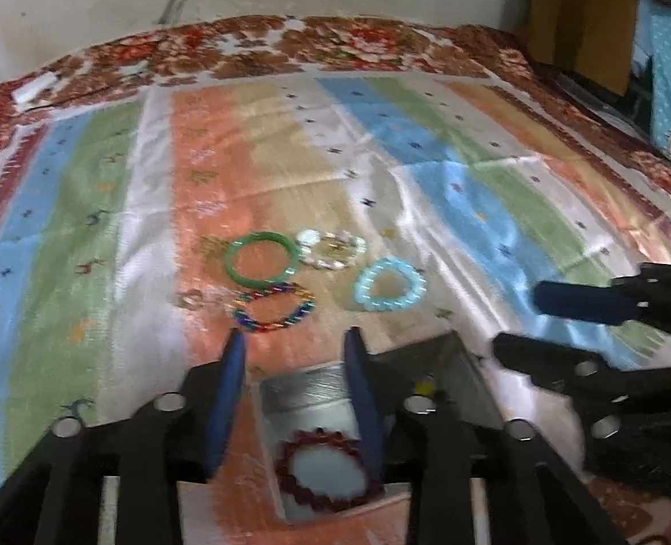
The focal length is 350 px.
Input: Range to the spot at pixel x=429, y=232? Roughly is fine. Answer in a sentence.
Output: Along the camera's viewing axis, the spot at pixel x=429, y=232 is 39 cm out.
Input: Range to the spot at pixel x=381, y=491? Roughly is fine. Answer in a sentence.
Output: Along the camera's viewing axis, the spot at pixel x=381, y=491 is 20 cm out.
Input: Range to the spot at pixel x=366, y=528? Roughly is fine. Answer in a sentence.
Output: Along the camera's viewing axis, the spot at pixel x=366, y=528 is 19 cm out.
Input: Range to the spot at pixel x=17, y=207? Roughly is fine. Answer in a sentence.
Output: Along the camera's viewing axis, the spot at pixel x=17, y=207 is 34 cm out.
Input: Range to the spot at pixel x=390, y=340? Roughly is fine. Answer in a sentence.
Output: Along the camera's viewing axis, the spot at pixel x=390, y=340 is 29 cm out.
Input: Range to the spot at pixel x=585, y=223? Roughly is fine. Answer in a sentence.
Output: Along the camera's viewing axis, the spot at pixel x=585, y=223 is 44 cm out.
